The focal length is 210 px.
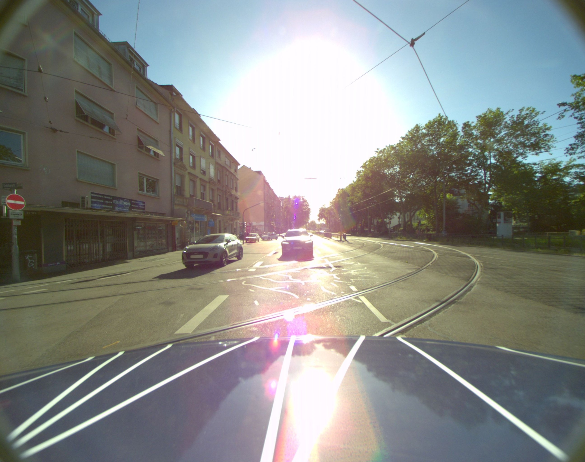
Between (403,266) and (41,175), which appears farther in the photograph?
(41,175)

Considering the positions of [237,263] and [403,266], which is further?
[237,263]

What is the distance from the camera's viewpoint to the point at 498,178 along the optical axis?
27.5 metres

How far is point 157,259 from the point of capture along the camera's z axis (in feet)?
46.6

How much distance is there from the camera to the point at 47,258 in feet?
30.7

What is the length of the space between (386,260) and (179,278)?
909cm

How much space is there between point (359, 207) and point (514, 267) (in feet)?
226

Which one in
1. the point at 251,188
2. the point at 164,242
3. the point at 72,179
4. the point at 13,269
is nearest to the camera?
the point at 13,269

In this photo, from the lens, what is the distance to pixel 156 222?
52.1 feet

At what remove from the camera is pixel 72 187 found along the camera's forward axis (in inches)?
410

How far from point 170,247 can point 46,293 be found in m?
12.3

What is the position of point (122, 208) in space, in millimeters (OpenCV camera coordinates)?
(-9840, -1414, 11784)

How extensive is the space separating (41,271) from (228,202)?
2409cm

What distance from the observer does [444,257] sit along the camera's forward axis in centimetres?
1056

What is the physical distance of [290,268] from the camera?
8.99 meters

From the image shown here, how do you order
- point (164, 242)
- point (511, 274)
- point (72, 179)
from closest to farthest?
1. point (511, 274)
2. point (72, 179)
3. point (164, 242)

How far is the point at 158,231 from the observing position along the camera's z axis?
648 inches

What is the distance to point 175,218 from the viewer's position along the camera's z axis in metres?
18.8

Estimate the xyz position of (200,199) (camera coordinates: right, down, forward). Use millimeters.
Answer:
(-10648, -3919, 23478)

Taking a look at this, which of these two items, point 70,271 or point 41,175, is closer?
point 41,175

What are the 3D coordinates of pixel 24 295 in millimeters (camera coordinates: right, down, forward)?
(-7902, 1822, 6032)

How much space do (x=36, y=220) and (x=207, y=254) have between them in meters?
8.01

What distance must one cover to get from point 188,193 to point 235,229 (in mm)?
14471
